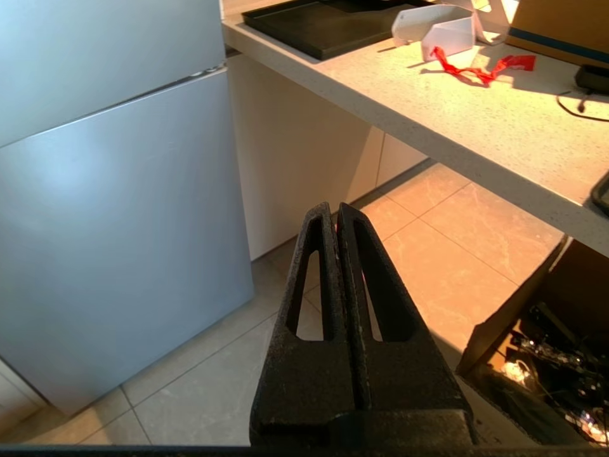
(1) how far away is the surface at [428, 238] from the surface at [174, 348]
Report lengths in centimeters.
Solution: 95.9 cm
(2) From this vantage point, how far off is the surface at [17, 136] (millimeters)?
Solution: 625 mm
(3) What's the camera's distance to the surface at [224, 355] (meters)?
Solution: 1.197 m
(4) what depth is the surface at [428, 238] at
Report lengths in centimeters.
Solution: 152.5 cm
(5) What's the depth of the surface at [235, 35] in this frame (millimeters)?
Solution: 786 mm
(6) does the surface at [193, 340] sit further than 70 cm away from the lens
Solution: Yes
